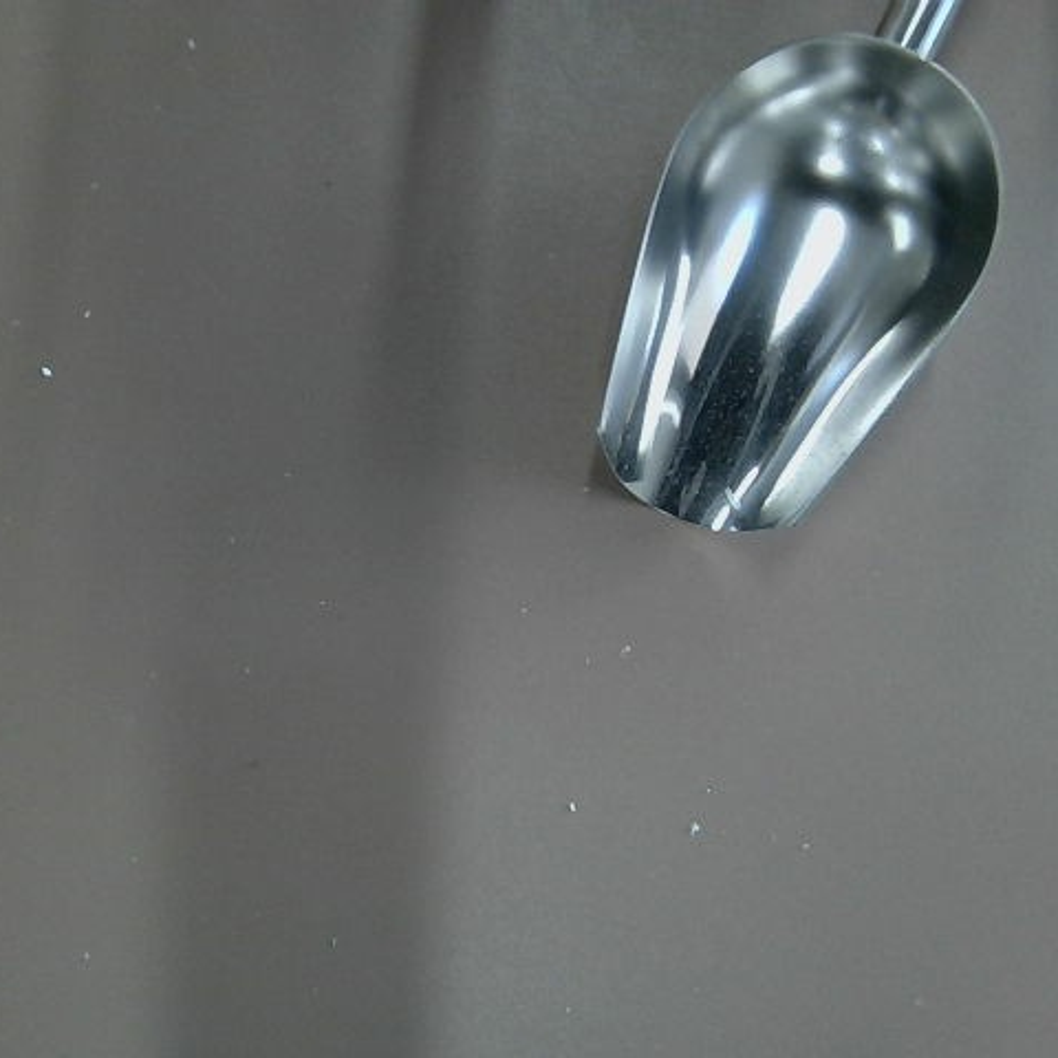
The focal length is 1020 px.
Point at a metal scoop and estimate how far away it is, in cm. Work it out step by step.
Pixel: (801, 285)
Edge pixels: (652, 211), (964, 304)
Span in pixels = √((964 − 652)² + (304 − 211)²) = 326 px
True span ≈ 9.5 cm
Distance from the camera = focal length × true span ÷ span in pixels = 1020 × 9.5 ÷ 326 = 29.7 cm
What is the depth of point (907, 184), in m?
0.300
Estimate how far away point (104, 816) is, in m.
0.338
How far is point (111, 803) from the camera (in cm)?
33.8
